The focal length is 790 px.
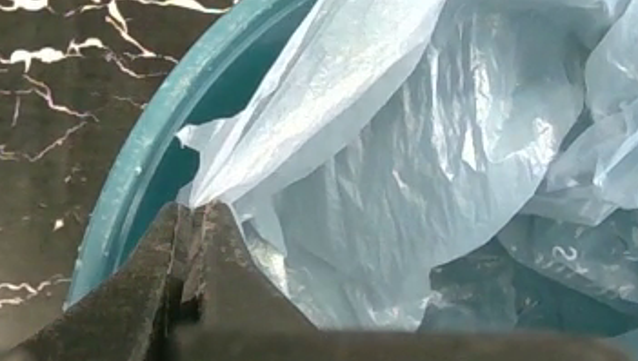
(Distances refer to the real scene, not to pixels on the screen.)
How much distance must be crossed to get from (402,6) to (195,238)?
0.073 metres

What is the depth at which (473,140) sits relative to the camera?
0.207 meters

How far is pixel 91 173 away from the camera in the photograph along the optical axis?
43.1cm

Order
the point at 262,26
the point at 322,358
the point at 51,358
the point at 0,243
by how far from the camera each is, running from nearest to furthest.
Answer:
the point at 322,358
the point at 51,358
the point at 262,26
the point at 0,243

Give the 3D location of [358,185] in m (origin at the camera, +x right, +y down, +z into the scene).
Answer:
(0.009, 0.001, 0.195)

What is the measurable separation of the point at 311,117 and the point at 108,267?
52mm

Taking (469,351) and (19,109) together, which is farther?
(19,109)

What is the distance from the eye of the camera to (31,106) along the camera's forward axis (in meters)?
0.428

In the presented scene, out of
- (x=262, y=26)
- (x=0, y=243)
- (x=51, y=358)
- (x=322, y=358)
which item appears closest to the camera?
(x=322, y=358)

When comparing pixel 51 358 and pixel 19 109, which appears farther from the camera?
pixel 19 109

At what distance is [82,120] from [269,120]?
1.010ft

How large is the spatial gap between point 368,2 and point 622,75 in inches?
3.31

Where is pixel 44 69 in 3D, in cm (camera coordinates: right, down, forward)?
(-15.7, -6.3, 43.4)

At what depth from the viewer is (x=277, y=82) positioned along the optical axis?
156mm

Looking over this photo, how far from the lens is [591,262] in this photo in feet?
0.885

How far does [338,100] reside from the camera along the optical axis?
0.517 ft

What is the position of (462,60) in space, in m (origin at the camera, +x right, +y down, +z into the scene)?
(0.036, -0.031, 0.202)

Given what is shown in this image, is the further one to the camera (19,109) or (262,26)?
(19,109)

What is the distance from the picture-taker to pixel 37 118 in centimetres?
42.8

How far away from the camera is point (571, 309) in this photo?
0.945 ft

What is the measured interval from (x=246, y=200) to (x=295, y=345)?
118 millimetres

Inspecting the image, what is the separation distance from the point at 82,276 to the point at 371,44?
0.076 meters

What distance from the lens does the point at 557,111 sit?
220mm
